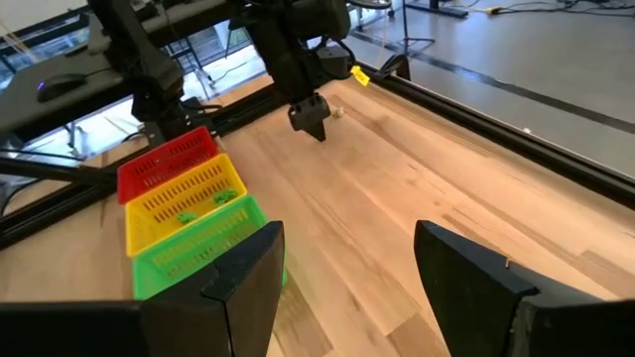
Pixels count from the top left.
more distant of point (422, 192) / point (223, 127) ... Point (223, 127)
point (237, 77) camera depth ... 116.0 inches
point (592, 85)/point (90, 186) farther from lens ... Point (592, 85)
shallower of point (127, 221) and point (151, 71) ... Point (127, 221)
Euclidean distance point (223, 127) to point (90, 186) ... 10.1 inches
